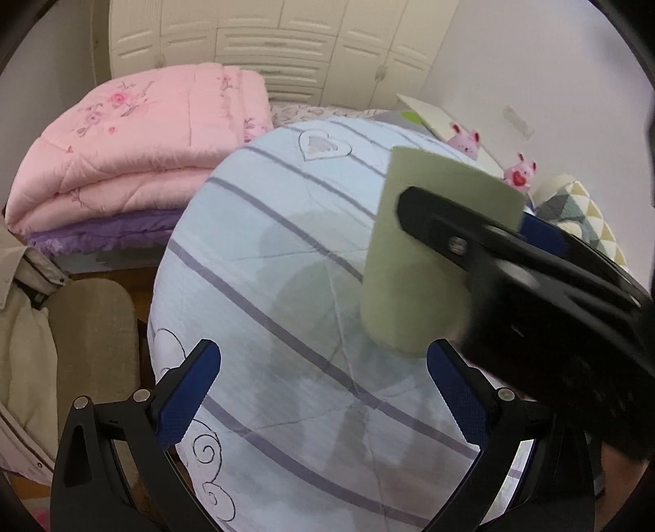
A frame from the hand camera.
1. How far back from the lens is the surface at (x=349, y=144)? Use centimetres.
27.3 centimetres.
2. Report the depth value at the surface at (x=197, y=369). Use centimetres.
8.5 centimetres.
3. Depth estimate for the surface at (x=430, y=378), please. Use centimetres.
14.8 centimetres.
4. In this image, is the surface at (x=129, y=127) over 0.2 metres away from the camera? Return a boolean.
True
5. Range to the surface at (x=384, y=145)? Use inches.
11.6 inches.
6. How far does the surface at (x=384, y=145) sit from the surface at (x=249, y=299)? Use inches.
10.3 inches.
